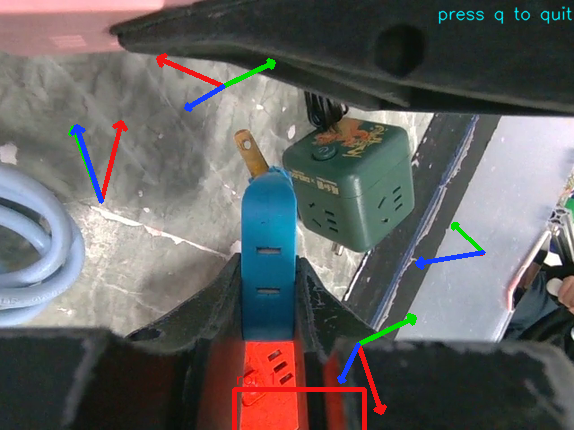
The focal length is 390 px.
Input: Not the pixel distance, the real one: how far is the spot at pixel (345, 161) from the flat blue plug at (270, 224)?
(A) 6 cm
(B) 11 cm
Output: (B)
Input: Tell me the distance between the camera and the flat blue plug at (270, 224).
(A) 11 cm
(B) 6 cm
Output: (A)
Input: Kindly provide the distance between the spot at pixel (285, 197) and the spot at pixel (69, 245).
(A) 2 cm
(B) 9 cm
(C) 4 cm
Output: (B)
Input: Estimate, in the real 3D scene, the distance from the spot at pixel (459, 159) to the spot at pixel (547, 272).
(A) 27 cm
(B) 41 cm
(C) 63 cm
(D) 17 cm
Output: (C)
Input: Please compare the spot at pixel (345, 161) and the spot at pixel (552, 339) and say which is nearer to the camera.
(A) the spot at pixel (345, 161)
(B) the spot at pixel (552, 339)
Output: (A)
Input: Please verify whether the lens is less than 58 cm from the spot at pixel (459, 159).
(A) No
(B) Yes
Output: (B)
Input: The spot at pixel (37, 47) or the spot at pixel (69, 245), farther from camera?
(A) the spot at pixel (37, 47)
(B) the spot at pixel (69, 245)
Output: (B)
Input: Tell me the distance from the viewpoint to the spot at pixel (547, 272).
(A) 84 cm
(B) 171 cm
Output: (A)
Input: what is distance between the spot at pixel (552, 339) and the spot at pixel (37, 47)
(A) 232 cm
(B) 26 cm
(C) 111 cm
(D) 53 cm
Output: (C)
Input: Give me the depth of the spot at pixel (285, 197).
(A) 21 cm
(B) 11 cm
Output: (B)
